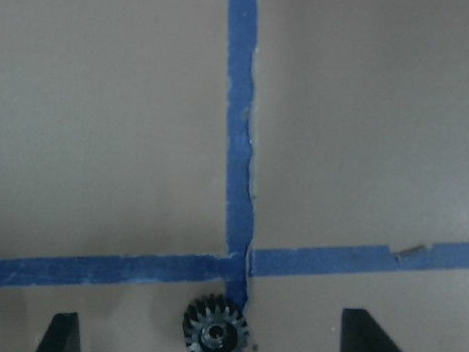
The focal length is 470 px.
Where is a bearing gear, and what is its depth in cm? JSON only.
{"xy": [214, 326], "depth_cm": 17.7}
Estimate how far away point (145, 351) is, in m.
0.181
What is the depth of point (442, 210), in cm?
18.0
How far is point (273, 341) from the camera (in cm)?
18.4
